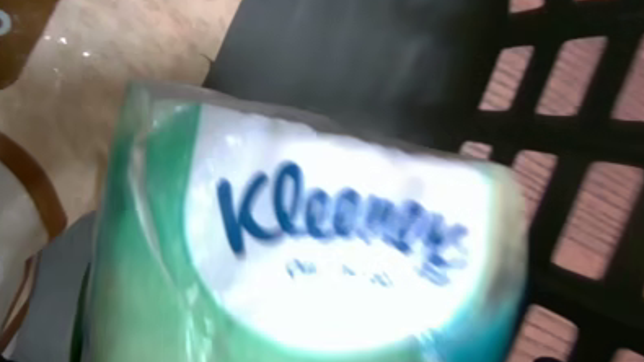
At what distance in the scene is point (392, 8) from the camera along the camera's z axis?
0.177 meters

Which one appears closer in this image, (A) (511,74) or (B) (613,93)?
(B) (613,93)

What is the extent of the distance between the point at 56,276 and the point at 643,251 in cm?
15.2

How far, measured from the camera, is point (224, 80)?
15.9 centimetres

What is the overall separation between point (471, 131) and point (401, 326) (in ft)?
0.391

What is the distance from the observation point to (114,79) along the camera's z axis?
5.28 inches

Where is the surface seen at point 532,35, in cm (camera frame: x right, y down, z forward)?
(6.0, -4.2, 16.0)

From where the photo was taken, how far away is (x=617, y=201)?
12.1 cm

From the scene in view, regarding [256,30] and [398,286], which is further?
[256,30]

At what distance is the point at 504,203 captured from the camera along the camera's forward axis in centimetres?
6.7

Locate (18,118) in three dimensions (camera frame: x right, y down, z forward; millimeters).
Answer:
(-73, -15, 121)

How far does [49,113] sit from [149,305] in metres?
0.091

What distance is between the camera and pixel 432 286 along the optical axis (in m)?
0.062

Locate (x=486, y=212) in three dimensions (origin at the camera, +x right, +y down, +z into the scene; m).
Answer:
(0.019, 0.004, 0.065)

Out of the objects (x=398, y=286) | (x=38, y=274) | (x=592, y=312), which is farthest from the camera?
(x=38, y=274)

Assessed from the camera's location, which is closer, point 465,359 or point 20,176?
point 465,359

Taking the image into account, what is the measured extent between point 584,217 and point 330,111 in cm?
8.1

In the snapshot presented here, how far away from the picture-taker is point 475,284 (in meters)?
0.064

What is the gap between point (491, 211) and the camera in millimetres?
65

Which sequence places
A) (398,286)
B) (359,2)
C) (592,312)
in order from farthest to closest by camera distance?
(359,2) → (592,312) → (398,286)

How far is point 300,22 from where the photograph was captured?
0.551 feet
